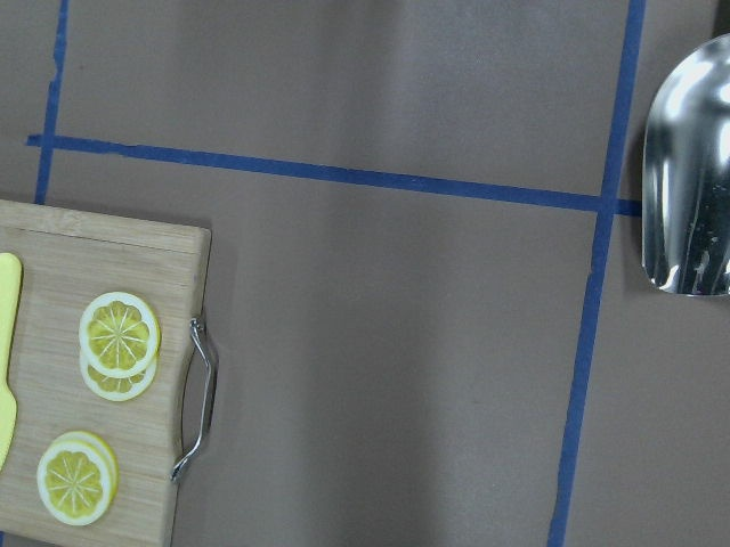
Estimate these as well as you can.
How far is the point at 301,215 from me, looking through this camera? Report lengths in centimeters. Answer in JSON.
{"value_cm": 36.6}
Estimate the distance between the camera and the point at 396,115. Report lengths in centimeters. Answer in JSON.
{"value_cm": 35.5}
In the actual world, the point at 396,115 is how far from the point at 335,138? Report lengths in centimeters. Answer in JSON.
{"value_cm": 4.4}
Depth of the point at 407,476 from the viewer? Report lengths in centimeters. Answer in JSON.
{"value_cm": 35.5}
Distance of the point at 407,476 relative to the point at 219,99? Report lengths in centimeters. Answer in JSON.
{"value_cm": 29.3}
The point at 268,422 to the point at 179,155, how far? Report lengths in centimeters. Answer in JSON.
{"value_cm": 20.1}
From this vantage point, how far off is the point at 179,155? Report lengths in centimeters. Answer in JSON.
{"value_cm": 37.9}
